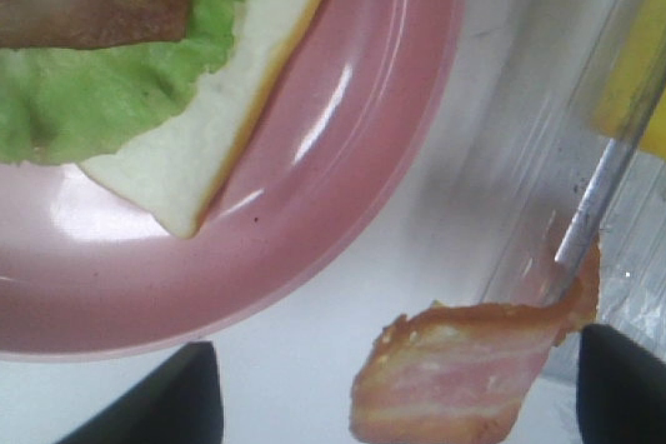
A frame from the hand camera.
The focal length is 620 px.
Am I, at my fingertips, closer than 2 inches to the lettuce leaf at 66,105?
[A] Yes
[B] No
[B]
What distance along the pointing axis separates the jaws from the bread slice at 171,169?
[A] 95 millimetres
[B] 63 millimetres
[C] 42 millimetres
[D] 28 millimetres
[B]
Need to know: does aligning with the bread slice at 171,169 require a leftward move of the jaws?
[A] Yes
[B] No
[A]
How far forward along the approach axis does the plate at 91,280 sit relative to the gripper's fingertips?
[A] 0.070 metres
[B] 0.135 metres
[A]
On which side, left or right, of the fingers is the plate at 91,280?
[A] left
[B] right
[A]
